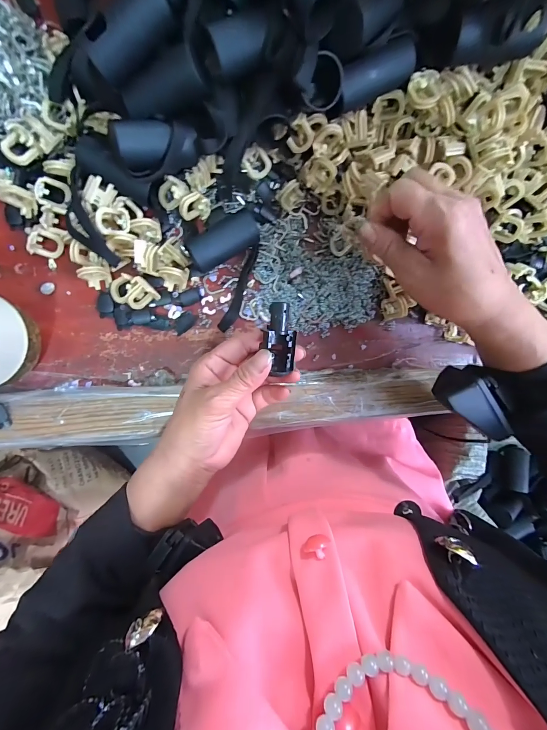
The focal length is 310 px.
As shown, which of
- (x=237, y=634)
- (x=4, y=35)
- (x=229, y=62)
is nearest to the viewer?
(x=237, y=634)

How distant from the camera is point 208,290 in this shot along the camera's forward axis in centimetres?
29.4

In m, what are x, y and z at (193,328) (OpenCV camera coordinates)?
(-0.075, -0.034, 0.294)

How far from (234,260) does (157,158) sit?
9.7 cm

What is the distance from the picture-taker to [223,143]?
24.2cm

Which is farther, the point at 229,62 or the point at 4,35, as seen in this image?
the point at 4,35

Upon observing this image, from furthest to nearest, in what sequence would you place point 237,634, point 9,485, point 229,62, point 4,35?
point 9,485
point 4,35
point 229,62
point 237,634

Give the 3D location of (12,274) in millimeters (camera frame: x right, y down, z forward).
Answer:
(-228, -79, 274)

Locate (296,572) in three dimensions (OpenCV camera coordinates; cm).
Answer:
(1.2, 10.6, 16.1)

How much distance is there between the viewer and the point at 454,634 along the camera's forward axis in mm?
136

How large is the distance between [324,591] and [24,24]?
1.516 ft

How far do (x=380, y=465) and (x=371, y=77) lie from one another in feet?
1.128

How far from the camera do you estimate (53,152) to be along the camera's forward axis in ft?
0.852

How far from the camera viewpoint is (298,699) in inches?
5.24

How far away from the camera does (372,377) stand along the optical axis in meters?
0.305

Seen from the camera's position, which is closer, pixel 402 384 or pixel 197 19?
pixel 197 19

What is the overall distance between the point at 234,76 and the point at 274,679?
1.124ft

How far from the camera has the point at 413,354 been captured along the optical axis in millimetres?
323

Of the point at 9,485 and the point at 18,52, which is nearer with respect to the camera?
the point at 18,52

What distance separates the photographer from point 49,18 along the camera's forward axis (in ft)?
0.884

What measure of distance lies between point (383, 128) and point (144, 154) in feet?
0.667

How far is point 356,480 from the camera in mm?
307

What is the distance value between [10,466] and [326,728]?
84.4cm
